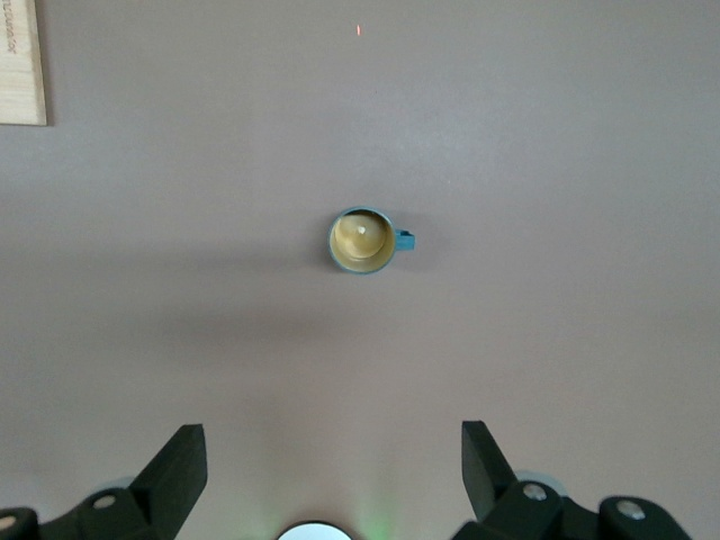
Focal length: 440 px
Moving forward 1000 mm along where it's aimed, does the hand stay short of the cup? No.
Identify whether the cup is left or right of the gripper in the image. Right.
What's the vertical misalignment between the gripper heading and the cup, seen in the wrist cam? 54 mm up.
